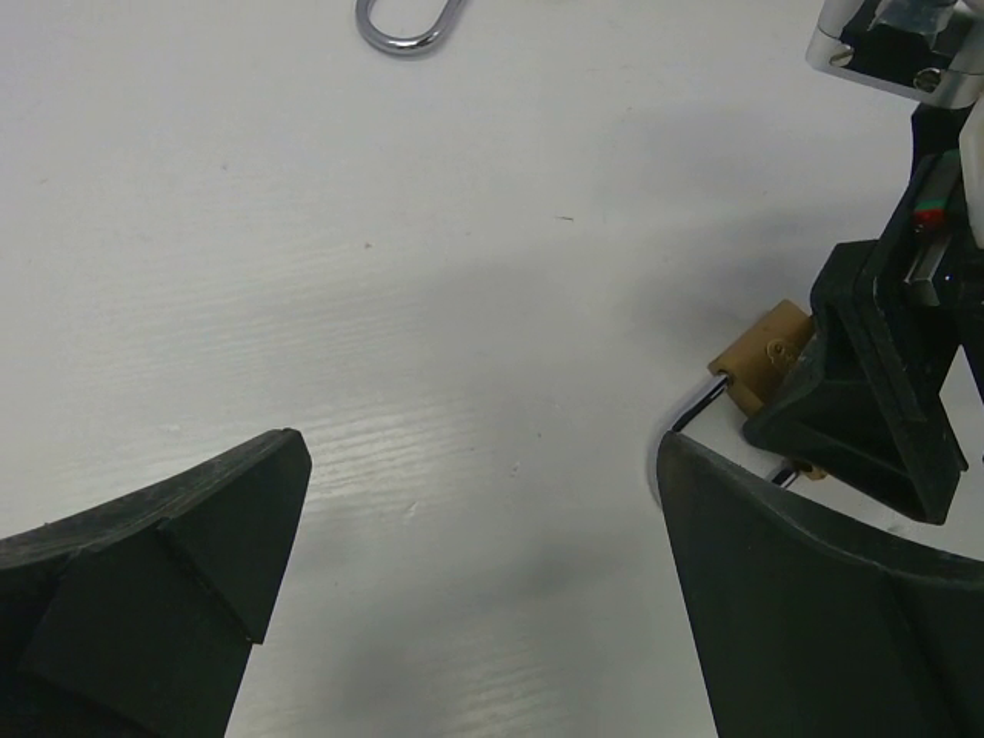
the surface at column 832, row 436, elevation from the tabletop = 4.6 cm
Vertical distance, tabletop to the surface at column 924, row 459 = 8.6 cm
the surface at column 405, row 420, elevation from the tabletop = 0.0 cm
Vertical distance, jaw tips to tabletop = 9.2 cm
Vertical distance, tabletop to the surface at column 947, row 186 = 12.8 cm
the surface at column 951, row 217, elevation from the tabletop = 12.9 cm
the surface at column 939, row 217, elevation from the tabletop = 12.8 cm
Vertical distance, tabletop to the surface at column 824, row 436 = 4.3 cm
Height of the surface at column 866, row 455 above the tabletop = 5.3 cm
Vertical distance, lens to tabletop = 23.8 cm
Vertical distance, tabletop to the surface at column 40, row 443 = 0.0 cm
